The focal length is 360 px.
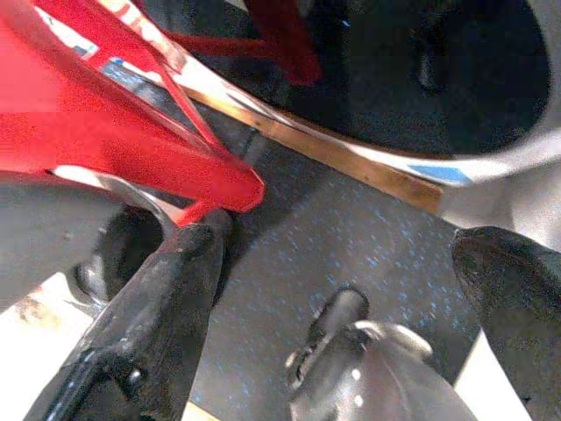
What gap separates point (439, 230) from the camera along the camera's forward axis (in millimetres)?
589

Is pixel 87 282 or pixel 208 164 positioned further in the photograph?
pixel 208 164

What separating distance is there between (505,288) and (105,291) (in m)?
0.270

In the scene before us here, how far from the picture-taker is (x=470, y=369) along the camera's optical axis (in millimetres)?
567

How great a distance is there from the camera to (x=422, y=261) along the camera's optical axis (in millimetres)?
589

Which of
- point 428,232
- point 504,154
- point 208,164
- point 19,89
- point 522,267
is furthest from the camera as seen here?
point 428,232

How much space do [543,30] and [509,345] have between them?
0.606 ft

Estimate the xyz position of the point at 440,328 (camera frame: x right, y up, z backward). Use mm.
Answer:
(260, -201, -580)

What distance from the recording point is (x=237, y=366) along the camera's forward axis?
631 millimetres

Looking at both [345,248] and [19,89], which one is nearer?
[19,89]

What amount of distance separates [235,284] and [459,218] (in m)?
0.489

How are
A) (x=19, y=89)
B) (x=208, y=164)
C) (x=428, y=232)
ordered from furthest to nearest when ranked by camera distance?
(x=428, y=232)
(x=208, y=164)
(x=19, y=89)

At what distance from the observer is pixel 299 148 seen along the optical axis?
69.2 cm

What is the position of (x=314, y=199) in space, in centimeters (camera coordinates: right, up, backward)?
(5.6, 1.2, -62.4)

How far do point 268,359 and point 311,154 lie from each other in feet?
1.258

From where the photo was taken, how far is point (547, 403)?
2.61 inches

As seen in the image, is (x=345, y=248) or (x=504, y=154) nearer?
(x=504, y=154)

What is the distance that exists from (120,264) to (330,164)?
47.6cm

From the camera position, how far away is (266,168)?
2.109ft

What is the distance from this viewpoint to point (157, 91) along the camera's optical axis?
2.293 ft

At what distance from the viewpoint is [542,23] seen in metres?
0.180

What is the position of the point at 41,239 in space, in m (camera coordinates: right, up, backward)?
(-0.140, -0.020, -0.204)

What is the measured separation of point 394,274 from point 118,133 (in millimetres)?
471
